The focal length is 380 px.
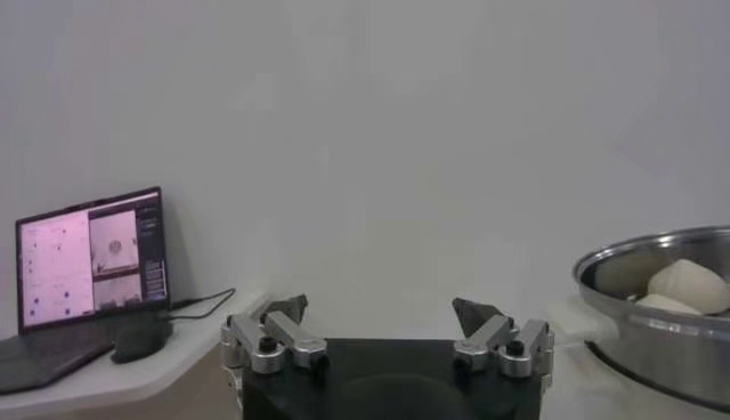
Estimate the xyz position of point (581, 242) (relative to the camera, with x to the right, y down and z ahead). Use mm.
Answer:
(384, 55, 667)

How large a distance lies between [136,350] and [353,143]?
0.484 metres

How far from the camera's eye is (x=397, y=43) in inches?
27.32

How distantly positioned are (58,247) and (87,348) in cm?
35.1

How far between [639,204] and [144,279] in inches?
36.94

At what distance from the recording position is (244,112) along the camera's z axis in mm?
756

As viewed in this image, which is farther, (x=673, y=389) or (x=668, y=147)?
(x=668, y=147)

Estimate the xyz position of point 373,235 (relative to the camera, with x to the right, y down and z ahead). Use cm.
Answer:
(1.3, 4.7, 73.1)

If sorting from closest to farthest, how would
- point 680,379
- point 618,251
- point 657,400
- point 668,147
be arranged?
point 680,379
point 657,400
point 618,251
point 668,147

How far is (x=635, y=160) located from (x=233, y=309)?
2.468ft

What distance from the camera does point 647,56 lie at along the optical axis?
623 mm

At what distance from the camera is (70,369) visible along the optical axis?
518mm

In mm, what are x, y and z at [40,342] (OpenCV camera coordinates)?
(-595, 239, 677)

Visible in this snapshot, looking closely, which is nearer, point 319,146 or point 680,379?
point 680,379

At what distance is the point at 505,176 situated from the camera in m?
0.680

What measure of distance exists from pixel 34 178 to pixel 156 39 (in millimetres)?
439

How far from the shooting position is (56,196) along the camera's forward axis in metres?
0.849

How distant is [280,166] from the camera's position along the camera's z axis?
0.752 meters

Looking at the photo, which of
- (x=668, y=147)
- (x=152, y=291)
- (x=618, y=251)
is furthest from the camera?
(x=152, y=291)

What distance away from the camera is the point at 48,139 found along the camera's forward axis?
839 millimetres

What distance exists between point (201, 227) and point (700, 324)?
2.600 ft

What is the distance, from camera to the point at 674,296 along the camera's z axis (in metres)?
0.433

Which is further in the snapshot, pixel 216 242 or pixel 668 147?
pixel 216 242
